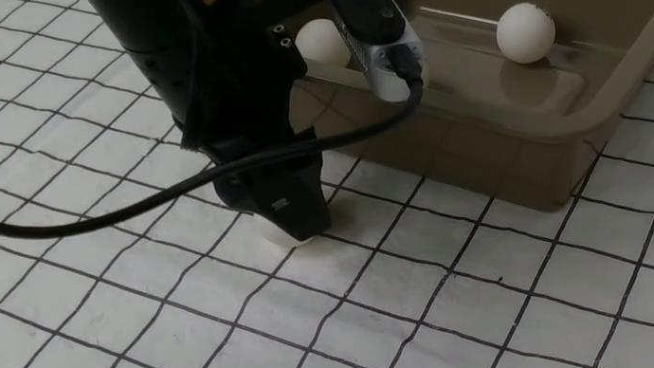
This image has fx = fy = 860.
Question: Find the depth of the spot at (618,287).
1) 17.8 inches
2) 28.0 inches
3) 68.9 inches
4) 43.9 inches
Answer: 1

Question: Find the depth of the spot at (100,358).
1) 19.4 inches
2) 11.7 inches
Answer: 1

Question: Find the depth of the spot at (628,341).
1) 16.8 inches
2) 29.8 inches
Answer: 1

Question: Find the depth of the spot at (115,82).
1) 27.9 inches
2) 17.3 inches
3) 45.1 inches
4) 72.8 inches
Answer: 1

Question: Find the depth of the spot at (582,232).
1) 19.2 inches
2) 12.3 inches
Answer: 1

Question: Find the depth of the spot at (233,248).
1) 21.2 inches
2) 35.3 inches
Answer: 1

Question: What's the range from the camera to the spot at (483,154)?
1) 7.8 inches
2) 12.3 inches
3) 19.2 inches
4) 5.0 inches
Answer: 3

